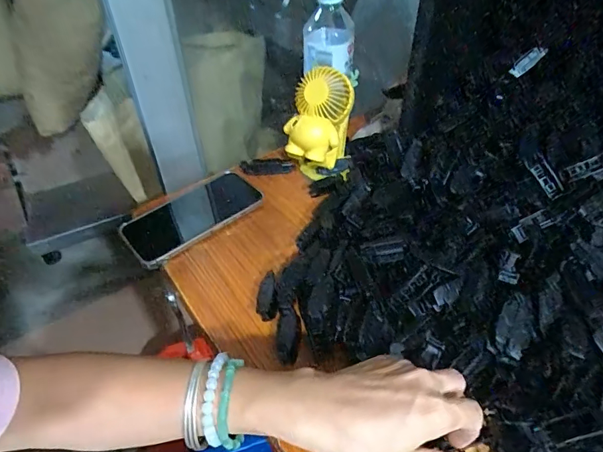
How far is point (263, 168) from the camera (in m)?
0.560
